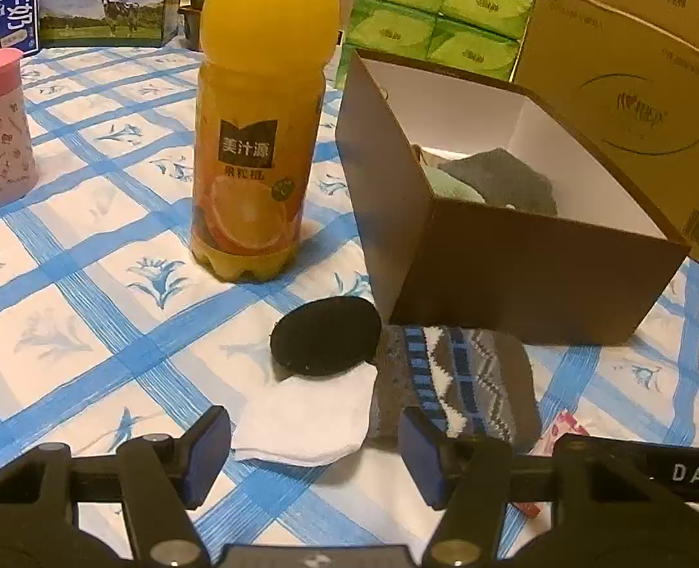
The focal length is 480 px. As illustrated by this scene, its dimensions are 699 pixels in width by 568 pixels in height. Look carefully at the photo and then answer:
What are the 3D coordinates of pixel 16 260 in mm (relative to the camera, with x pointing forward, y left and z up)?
(311, 261, 20)

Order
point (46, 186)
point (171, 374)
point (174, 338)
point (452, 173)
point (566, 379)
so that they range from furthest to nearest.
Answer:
point (452, 173) → point (46, 186) → point (566, 379) → point (174, 338) → point (171, 374)

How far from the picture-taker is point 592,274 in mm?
316

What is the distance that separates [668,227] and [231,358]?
0.37 m

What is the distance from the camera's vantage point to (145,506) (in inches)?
2.63

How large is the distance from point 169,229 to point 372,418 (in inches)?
9.34

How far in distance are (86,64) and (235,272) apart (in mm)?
608

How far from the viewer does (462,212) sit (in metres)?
0.27

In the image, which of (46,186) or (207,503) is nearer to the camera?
(207,503)

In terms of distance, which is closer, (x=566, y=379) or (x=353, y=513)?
(x=353, y=513)

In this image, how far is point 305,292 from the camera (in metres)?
0.36

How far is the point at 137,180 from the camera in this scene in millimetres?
423

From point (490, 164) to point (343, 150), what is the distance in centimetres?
16.6

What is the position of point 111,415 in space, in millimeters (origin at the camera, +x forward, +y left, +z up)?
(243, 136, -75)

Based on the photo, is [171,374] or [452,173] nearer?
[171,374]

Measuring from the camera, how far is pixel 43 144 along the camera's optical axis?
447 millimetres

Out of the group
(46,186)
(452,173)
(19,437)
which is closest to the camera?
(19,437)

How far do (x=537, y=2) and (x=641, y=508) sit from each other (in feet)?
2.29

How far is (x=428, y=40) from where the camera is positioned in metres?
0.65

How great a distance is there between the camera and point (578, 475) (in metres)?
0.08

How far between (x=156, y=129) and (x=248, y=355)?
352 millimetres

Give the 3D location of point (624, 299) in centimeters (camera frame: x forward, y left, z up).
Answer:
(34.2, -22.4, -1.1)

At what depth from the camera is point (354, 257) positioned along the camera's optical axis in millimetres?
401
